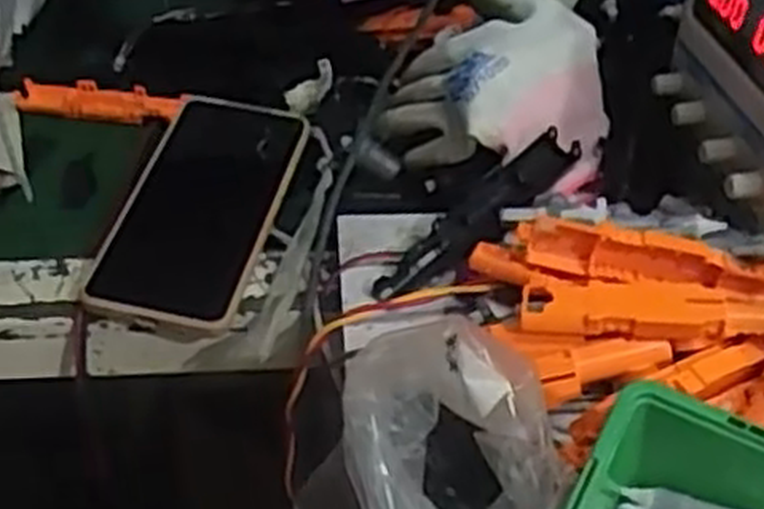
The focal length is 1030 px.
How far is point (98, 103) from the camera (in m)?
0.659
